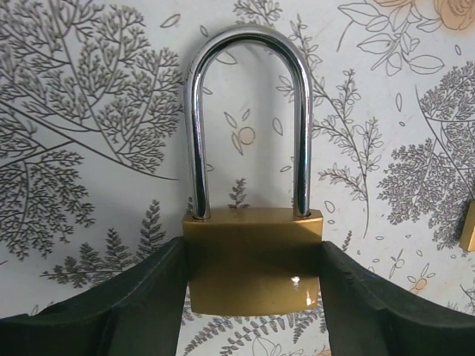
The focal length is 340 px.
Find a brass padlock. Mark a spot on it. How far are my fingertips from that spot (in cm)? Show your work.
Where the fingertips would meet: at (253, 248), depth ≈ 14.9 cm
Brass padlock: at (252, 256), depth ≈ 13.7 cm
Forward = object depth − fingertip depth = 13.7 − 14.9 = -1.2 cm
Right of the fingertips ≈ 0.0 cm
Down from the fingertips ≈ 0.2 cm
Distance = √(forward² + right² + down²) = √((-1.2)² + 0.0² + 0.2²) = 1.2 cm
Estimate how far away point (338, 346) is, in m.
0.112
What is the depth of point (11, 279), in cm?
13.1
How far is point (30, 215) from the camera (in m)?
0.124
